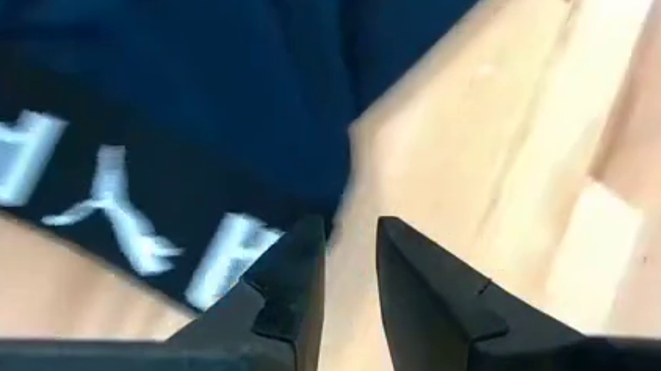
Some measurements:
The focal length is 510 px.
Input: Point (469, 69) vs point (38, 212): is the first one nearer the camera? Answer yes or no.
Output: no
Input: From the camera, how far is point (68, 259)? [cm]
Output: roughly 13.7 centimeters
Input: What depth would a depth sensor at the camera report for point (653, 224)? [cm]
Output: roughly 24.7 centimeters
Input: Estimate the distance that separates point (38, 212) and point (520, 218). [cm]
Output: roughly 17.2 centimeters
